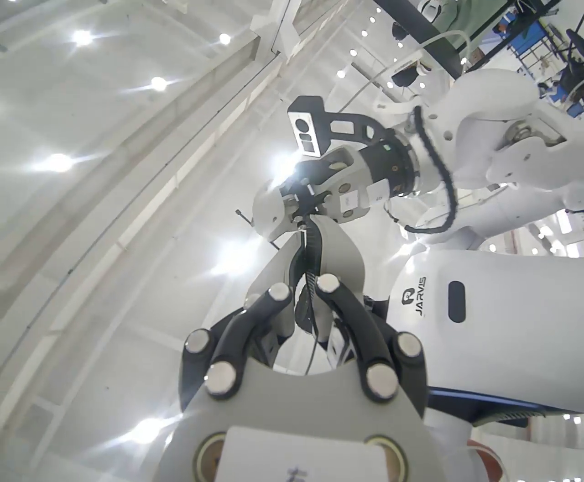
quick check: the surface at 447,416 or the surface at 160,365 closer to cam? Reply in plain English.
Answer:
Going with the surface at 447,416.
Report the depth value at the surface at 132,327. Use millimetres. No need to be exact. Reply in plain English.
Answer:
Approximately 5053 mm.
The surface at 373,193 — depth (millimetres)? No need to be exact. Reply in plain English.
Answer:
Its depth is about 206 mm.
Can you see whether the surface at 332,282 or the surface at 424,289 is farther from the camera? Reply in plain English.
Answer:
Probably the surface at 424,289.
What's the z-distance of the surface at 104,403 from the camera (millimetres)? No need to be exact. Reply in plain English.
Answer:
Around 4519 mm.
